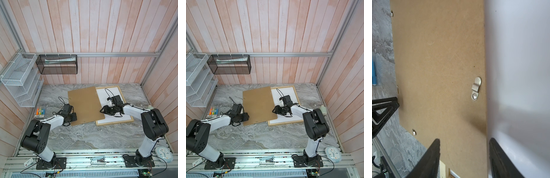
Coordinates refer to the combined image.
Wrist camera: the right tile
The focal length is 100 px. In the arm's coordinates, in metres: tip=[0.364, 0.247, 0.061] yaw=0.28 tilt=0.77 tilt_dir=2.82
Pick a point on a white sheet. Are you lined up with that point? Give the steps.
White sheet: pixel (544, 77)
Going straight down, the gripper lands at: (478, 131)
Offset right in the picture: about 0.059 m
Offset up in the picture: about 0.059 m
Picture right, in the arm's axes = (cos(yaw), sin(yaw)) = (cos(0.28), sin(0.28)) = (0.961, 0.276)
Picture up, in the arm's axes = (-sin(yaw), cos(yaw)) = (-0.276, 0.961)
Move = offset right * picture right + offset up * picture up = 0.059 * (0.961, 0.276) + 0.059 * (-0.276, 0.961) = (0.040, 0.073) m
Target = tip + move = (0.364, 0.247) + (0.040, 0.073) = (0.404, 0.320) m
Distance to move = sqrt(0.040^2 + 0.073^2) = 0.083 m
Lined up (within 0.02 m)? 0.083 >= 0.02, so no
